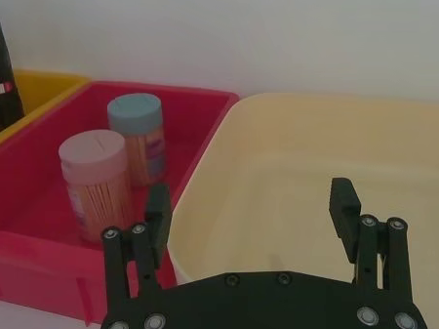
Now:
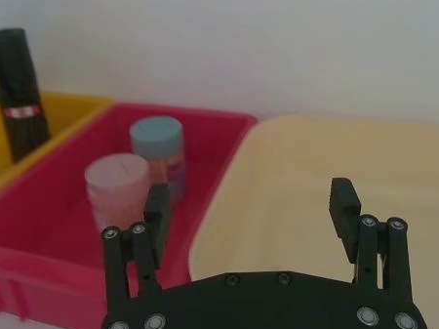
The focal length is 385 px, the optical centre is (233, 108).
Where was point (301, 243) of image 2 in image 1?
[283, 220]
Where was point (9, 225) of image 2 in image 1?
out of view
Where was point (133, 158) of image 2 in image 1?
[110, 135]
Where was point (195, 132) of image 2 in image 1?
[175, 110]
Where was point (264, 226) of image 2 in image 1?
[246, 204]
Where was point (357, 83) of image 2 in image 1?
[340, 59]
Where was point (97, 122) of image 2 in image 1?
[72, 100]
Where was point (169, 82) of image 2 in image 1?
[148, 59]
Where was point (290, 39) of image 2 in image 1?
[272, 14]
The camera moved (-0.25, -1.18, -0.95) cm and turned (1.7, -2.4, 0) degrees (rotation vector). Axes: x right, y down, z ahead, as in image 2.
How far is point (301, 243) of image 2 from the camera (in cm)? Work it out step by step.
Match in image 1: (283, 220)
Lens distortion: small
With the camera's turn undone = (283, 220) rotated by (-1.7, 2.4, 0) degrees = (300, 233)
Disparity in y = 233 - 243 = -10 px
Pixels from centre = 233 - 108 = 125 px
Depth = (focal length * move down - pixels from centre * move ahead) / disparity = (385 * (-1.18) - 125 * (-0.95)) / (-10) = (-454.3 - (-118.75)) / (-10) = -335.55 / (-10) = 33.6 cm
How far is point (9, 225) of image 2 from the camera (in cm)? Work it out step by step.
Match in image 1: out of view, so can't triangulate
Estimated depth ~ 30.7 cm
